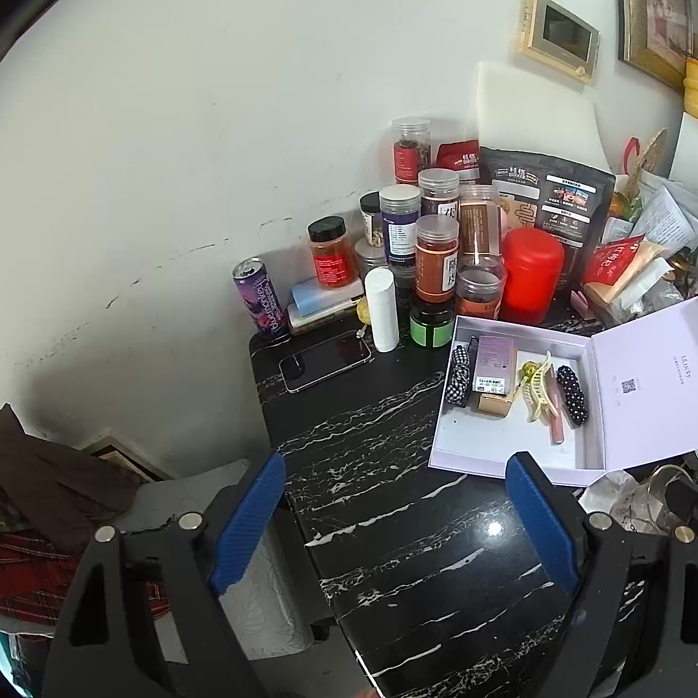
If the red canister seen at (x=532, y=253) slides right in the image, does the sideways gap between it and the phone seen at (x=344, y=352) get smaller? no
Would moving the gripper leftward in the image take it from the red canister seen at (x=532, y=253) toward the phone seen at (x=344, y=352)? yes
